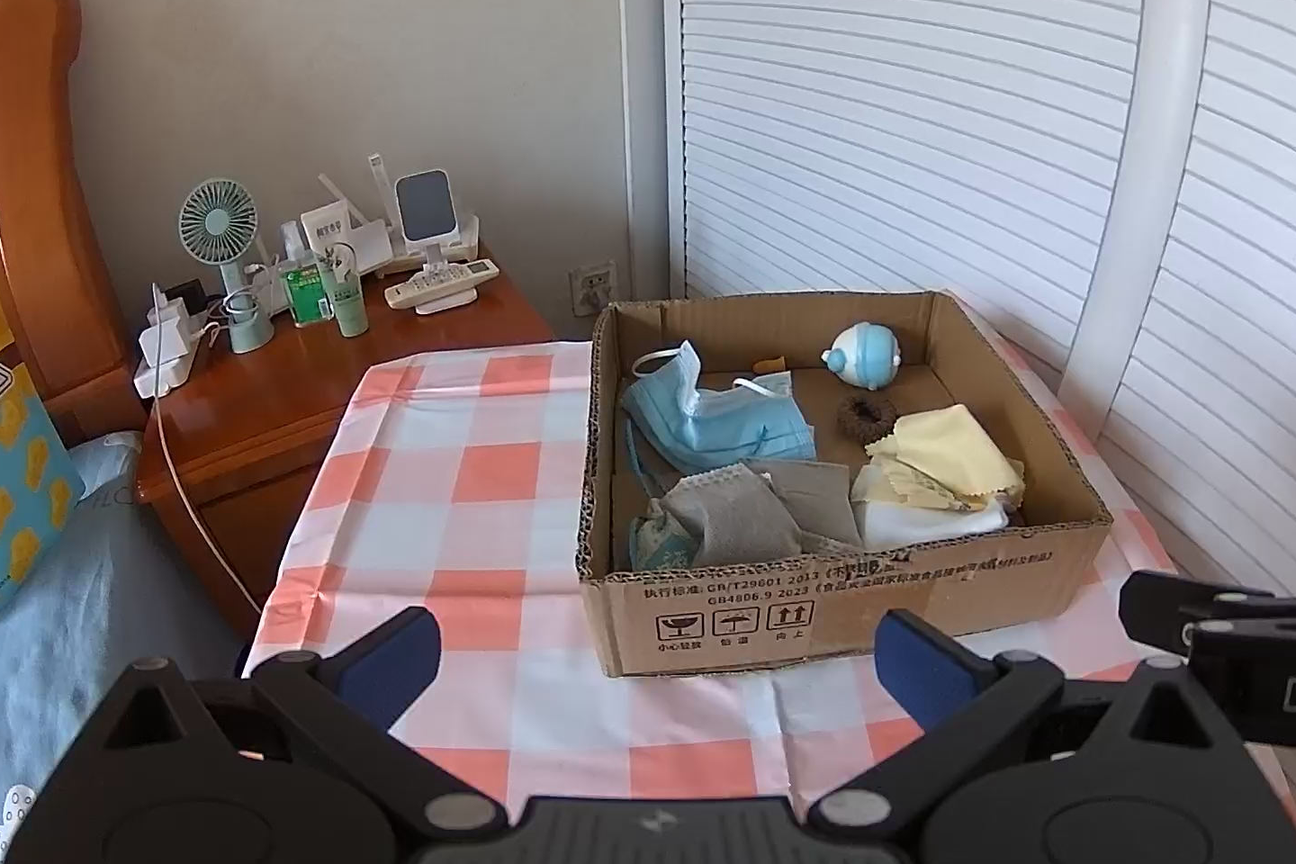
The glossy round blue-and-white animal toy never gets reached by a sideways scan starting at the image centre if the scan goes which way, left or right?
Answer:
Left.
To centre the glossy round blue-and-white animal toy, which direction would be productive to pan, right or left?
Answer:
Right.
